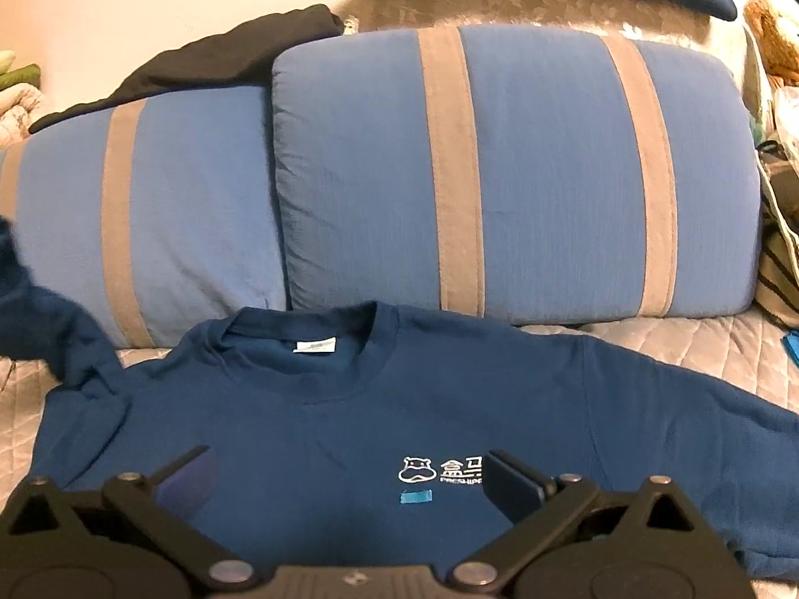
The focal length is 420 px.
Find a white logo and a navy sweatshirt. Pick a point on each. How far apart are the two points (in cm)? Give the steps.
White logo: pixel (418, 469), depth ≈ 27.6 cm
Navy sweatshirt: pixel (349, 452), depth ≈ 29.8 cm
Difference across the image ≈ 4.8 cm
Depth difference = 29.8 - 27.6 = 2.2 cm
Total distance = √(difference across the image² + depth difference²) = √(4.8² + 2.2²) = 5.3 cm
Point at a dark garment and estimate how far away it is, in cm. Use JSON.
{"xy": [241, 55], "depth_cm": 39.3}
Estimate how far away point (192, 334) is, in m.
0.42
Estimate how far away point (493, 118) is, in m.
0.33
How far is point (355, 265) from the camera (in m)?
0.41
